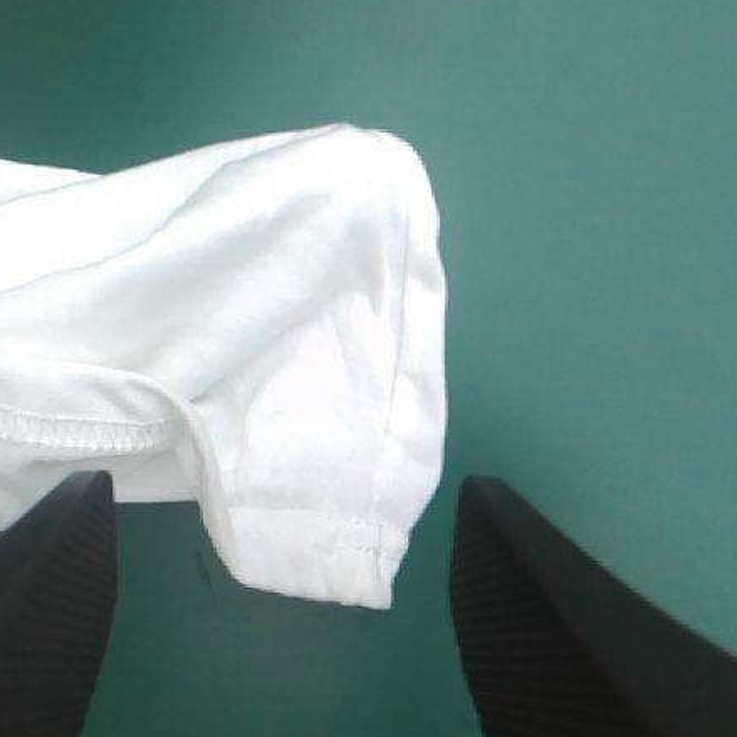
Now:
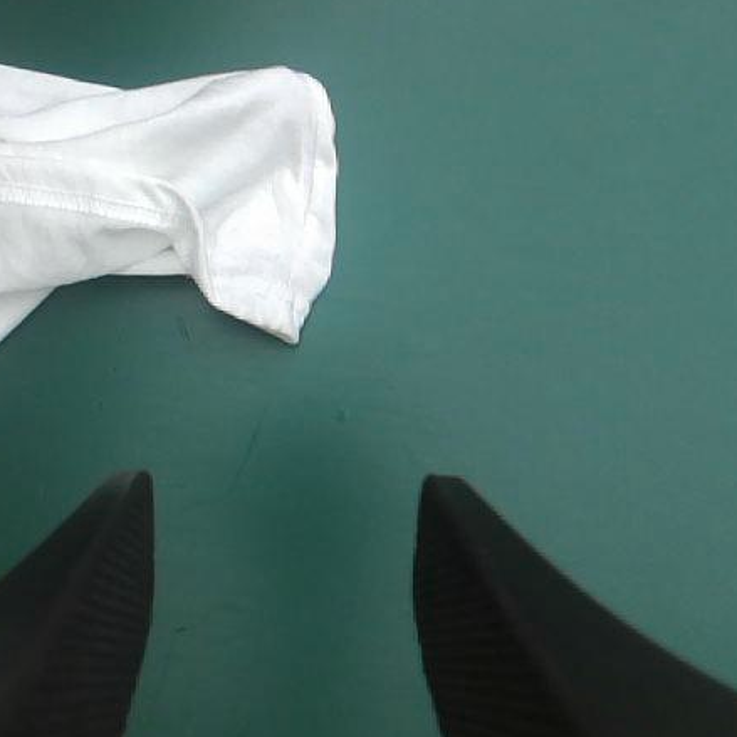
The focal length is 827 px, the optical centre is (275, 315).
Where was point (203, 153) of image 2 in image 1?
[211, 300]
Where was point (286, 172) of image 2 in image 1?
[359, 299]
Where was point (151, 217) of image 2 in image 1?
[118, 436]
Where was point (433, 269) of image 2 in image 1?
[626, 462]
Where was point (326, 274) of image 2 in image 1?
[434, 479]
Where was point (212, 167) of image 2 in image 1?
[228, 320]
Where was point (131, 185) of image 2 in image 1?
[78, 386]
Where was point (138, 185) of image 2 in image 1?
[90, 385]
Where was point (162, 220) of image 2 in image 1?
[136, 438]
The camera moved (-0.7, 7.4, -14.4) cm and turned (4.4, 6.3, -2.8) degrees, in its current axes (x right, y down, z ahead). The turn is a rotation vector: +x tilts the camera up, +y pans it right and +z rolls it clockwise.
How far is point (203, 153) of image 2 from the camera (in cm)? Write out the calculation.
Match in image 1: (211, 300)
Lens distortion: small
With the camera's turn undone = (211, 300) rotated by (-4.4, -6.3, 2.8) degrees = (117, 358)
Disparity in y = 358 - 153 = 205 px
Pixels from centre = 358 - 315 = 43 px
Depth = (focal length * move down - pixels from centre * move ahead) / disparity = (827 * 7.4 - 43 * (-14.4)) / 205 = (6119.8 - (-619.2)) / 205 = 6739 / 205 = 32.9 cm
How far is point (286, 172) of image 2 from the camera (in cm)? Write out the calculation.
Match in image 1: (359, 299)
Lens distortion: small
With the camera's turn undone = (359, 299) rotated by (-4.4, -6.3, 2.8) degrees = (267, 364)
Disparity in y = 364 - 172 = 192 px
Pixels from centre = 364 - 315 = 49 px
Depth = (focal length * move down - pixels from centre * move ahead) / disparity = (827 * 7.4 - 49 * (-14.4)) / 192 = (6119.8 - (-705.6)) / 192 = 6825.4 / 192 = 35.5 cm
